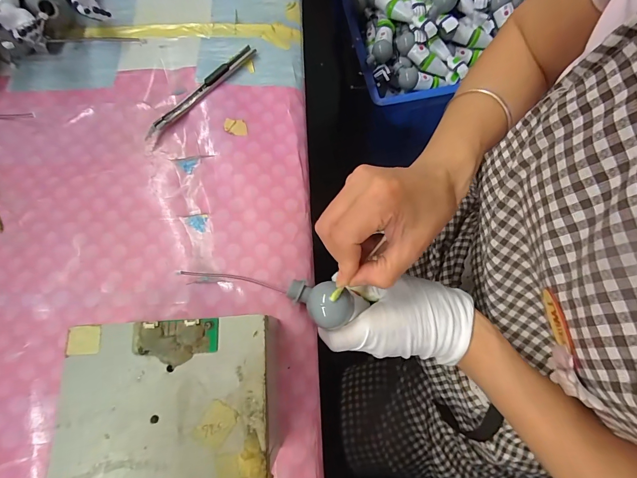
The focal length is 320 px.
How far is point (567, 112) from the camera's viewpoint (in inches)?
7.07

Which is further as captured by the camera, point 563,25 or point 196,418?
point 563,25

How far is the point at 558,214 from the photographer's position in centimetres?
18.1

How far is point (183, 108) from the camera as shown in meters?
0.304

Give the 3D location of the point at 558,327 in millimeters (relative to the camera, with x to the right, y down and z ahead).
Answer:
(138, 51, 187)

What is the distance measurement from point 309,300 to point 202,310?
8.5cm

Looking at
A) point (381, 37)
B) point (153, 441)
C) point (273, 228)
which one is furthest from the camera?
point (381, 37)

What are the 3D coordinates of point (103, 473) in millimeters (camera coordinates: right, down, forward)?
(-119, 131, 180)

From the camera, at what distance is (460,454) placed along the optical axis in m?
0.406

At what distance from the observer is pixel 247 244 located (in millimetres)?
273

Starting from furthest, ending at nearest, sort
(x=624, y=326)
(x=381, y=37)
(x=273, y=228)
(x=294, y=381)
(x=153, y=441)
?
(x=381, y=37) > (x=273, y=228) > (x=294, y=381) > (x=153, y=441) > (x=624, y=326)

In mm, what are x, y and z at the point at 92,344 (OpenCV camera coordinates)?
(-139, 65, 200)

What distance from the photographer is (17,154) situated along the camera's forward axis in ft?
0.983

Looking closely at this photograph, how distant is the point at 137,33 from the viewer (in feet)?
1.113

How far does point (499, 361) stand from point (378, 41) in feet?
1.834

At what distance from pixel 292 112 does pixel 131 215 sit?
0.175 m

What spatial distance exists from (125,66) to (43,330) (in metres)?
0.257

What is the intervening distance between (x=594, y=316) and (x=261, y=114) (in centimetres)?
29.3

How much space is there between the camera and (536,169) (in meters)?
0.196

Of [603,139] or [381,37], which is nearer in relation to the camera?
[603,139]

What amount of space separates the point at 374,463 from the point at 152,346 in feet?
1.143

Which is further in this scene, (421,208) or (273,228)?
(273,228)

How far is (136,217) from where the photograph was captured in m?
0.279
